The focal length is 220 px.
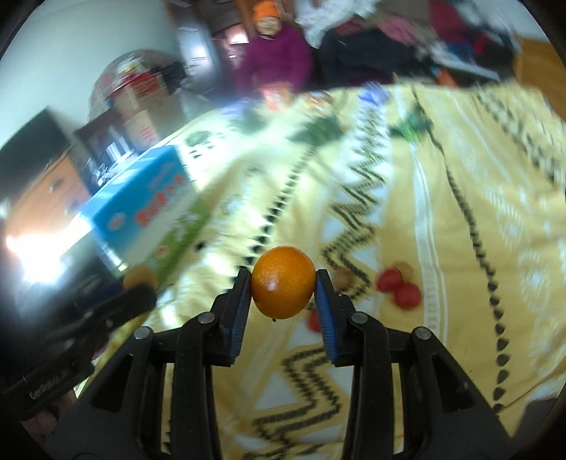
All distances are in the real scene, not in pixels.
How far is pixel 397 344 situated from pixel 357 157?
1.339 feet

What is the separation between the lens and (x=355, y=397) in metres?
0.043

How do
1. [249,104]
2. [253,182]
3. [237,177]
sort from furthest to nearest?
[249,104] → [237,177] → [253,182]

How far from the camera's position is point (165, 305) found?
243 mm

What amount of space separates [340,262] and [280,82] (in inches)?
32.00

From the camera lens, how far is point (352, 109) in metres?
0.649

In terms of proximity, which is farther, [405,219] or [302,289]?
[405,219]

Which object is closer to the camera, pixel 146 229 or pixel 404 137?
pixel 146 229

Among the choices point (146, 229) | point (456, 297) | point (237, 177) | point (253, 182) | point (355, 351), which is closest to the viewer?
point (355, 351)

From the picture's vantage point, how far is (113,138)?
1285 millimetres

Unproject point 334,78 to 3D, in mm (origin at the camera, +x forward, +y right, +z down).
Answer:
(1058, 329, -881)

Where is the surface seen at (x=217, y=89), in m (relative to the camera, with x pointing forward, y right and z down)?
(2.169, -0.738, -1.627)

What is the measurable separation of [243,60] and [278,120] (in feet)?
3.085

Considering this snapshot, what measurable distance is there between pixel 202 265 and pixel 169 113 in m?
1.692

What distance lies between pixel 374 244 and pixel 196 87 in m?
2.238

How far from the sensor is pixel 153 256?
268mm

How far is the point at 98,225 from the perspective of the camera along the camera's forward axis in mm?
187

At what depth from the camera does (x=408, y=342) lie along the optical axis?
2.37 inches

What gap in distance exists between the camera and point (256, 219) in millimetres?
323

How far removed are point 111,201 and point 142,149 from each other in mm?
1603

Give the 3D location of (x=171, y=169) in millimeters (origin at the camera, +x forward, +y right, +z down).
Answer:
(281, -156, -81)

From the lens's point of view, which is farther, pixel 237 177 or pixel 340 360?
pixel 237 177

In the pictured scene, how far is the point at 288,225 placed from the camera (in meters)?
0.307
